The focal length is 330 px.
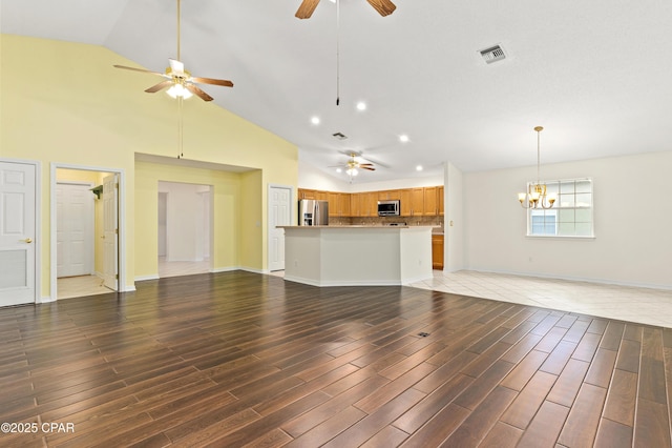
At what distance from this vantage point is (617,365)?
2682mm

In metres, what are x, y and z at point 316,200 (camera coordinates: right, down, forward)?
(-0.56, -0.68, 9.36)

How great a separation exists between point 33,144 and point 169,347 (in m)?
4.10

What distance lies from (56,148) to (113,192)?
39.6 inches

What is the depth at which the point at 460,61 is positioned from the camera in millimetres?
4273

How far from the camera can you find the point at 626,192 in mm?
6199

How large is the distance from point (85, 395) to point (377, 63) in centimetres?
473

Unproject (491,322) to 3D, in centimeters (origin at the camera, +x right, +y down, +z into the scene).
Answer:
(183, 115, 384)

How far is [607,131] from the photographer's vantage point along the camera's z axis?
547 centimetres

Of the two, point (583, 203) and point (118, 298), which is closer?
point (118, 298)

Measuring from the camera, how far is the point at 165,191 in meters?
10.2

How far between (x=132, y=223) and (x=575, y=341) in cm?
658

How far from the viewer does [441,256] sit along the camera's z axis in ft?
27.3

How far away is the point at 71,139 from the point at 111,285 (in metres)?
2.50

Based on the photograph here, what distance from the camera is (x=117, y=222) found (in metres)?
5.66

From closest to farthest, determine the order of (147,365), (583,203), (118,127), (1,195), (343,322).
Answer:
1. (147,365)
2. (343,322)
3. (1,195)
4. (118,127)
5. (583,203)

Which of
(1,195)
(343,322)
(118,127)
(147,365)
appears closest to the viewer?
(147,365)

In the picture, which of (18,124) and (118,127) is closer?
(18,124)

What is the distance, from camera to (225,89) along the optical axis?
6133mm

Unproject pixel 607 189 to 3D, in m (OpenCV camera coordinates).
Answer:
(5.31, -0.67, 6.41)

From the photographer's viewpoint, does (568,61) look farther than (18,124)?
No

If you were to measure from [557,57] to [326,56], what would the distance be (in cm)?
290

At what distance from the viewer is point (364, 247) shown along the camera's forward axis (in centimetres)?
611
